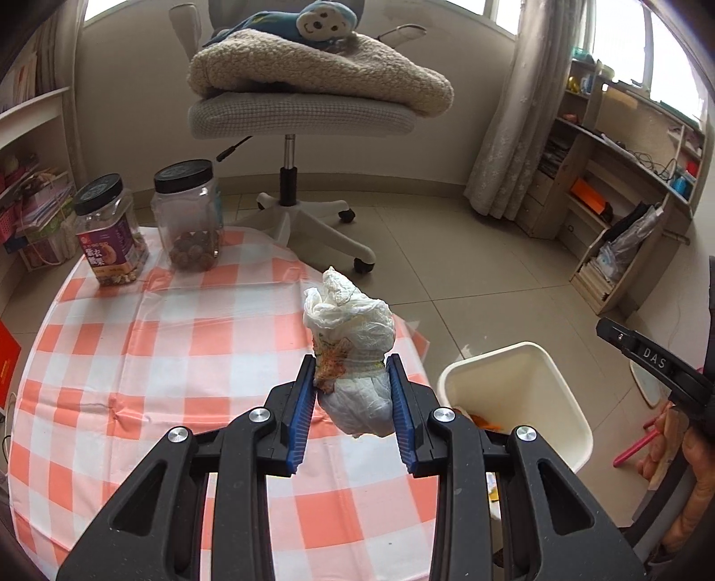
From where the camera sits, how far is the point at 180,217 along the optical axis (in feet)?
1.059

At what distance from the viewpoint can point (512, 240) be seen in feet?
3.966

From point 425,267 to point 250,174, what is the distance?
0.876m

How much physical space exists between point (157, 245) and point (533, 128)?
1.467 meters

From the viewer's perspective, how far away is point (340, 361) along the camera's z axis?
10.7 centimetres

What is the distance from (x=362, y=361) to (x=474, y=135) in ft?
5.051

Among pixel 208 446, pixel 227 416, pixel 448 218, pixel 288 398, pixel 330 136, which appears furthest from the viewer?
pixel 448 218

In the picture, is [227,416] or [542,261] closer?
[227,416]

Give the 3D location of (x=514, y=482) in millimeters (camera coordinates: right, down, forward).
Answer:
(44, 51, 52)

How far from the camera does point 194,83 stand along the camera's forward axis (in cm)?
31.1

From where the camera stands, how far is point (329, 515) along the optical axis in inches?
7.56

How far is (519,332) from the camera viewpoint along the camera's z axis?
30.11 inches

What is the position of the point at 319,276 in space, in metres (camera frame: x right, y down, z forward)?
(-0.050, -0.030, 0.424)

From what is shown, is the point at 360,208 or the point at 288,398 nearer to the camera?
the point at 288,398

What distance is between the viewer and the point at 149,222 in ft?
3.077

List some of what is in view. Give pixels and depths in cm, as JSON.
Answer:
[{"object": "bin", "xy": [521, 395], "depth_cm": 39.5}, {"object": "crumpled wad", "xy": [352, 352], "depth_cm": 10.8}]

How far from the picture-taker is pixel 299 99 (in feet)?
1.210

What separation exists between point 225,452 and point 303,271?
0.363 metres
